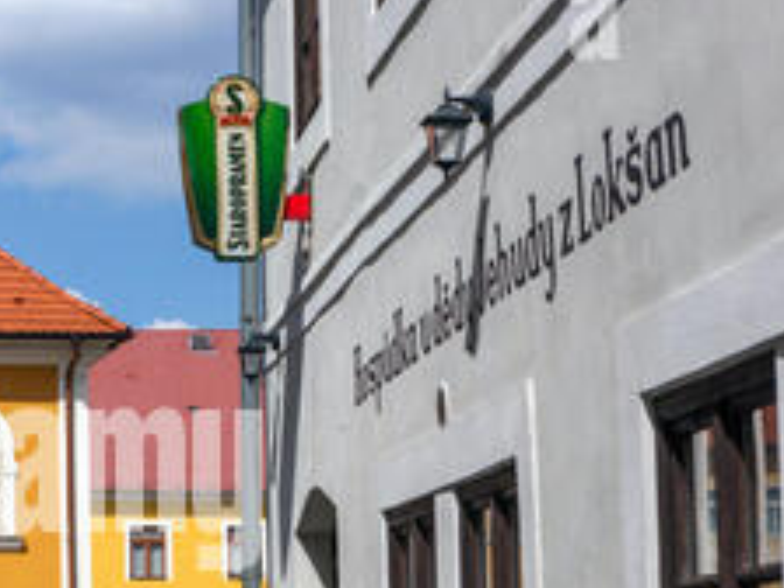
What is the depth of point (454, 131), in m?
8.941
